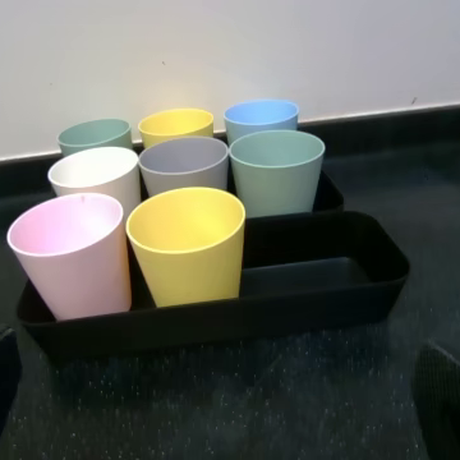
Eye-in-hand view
> If the pink cup seen at x=65, y=235 had to go to where the black tray seen at x=326, y=267 is, what would the move be in the camera's left/right, up/down and forward/back directions?
8.0 in right, 1.1 in down, 1.6 in forward.
> Compared with the pale green cup seen at x=275, y=155, which side is the pink cup seen at x=65, y=235 on in the image, left or right?
Left.
> Which horizontal direction does the yellow cup seen at x=187, y=222 take toward the pale green cup seen at x=275, y=155 in this image, right or left?
Right.
> With fingers that open to 6 in, is the yellow cup seen at x=187, y=222 narrow enough for the gripper to close around it? Answer yes or no.
Yes.
> In this gripper camera view, is the pink cup seen at x=65, y=235 narrow enough to fit between fingers that open to 2 in? Answer yes or no.
No.
> Is the pale green cup seen at x=275, y=155 narrow enough to go between the gripper's fingers at their full opening of 3.8 in? Answer yes or no.
Yes.
> In the camera image, is the black tray seen at x=326, y=267 up or down from the pale green cup seen at x=275, y=155?
Down.
